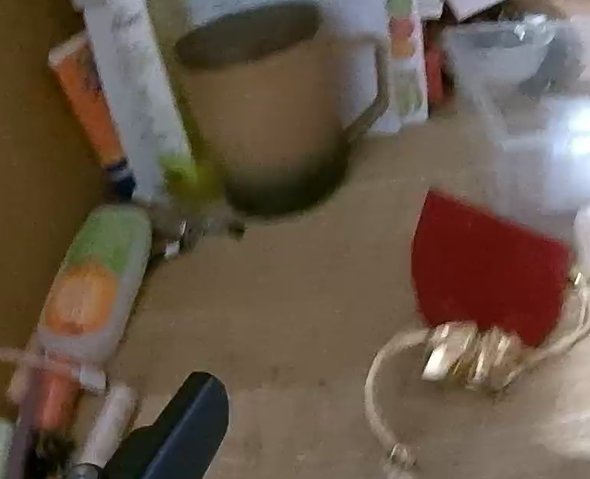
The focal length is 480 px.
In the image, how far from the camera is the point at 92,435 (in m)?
0.20

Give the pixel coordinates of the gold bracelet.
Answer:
(472, 356)

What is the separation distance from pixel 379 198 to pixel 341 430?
0.509ft

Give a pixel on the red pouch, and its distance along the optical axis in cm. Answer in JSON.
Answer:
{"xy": [487, 279], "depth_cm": 19.3}

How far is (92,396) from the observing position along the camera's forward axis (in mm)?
232

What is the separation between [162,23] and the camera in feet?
0.89

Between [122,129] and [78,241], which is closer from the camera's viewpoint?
[78,241]

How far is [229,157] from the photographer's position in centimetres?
27.9

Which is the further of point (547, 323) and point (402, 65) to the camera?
point (402, 65)

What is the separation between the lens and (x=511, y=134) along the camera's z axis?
0.18 meters

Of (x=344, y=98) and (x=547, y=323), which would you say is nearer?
(x=547, y=323)

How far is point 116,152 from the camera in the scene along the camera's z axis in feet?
1.15

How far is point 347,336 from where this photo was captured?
221mm

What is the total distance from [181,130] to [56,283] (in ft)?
0.41

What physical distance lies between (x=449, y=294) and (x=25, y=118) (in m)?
0.27

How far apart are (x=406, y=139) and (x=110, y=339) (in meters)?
0.24

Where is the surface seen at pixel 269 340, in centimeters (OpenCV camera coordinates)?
(-1.3, 5.0, 23.2)

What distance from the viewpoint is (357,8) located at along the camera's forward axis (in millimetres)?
285

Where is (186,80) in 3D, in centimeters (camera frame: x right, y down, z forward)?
(-6.5, -8.8, 25.4)
